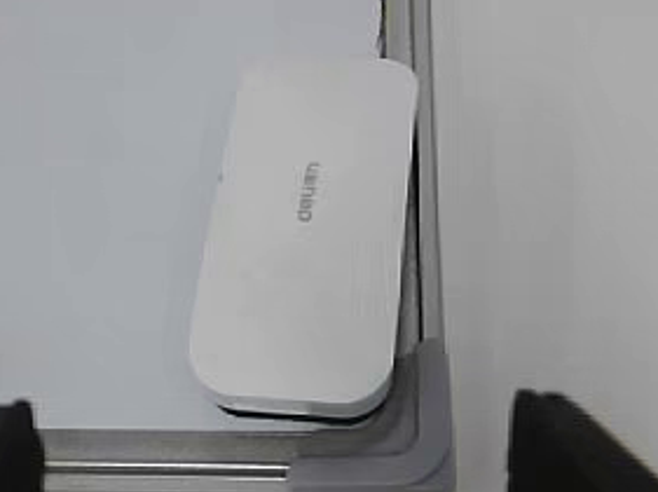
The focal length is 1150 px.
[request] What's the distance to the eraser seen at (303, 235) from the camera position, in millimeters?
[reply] 344 mm
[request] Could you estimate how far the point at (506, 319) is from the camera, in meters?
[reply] 0.366 m
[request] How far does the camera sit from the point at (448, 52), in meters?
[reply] 0.427 m
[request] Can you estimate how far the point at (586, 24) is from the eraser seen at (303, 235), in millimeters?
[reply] 156 mm
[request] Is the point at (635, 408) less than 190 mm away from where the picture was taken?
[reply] no
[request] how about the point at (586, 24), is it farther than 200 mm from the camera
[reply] yes
